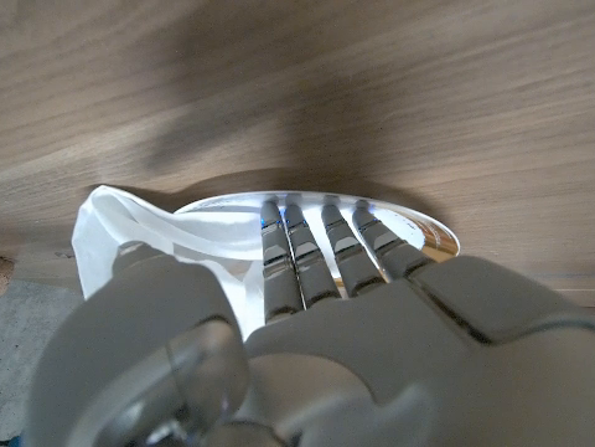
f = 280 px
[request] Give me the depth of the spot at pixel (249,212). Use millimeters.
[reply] around 152 mm
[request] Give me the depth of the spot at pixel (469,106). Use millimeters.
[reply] around 90 mm
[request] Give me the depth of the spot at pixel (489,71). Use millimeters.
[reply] around 80 mm
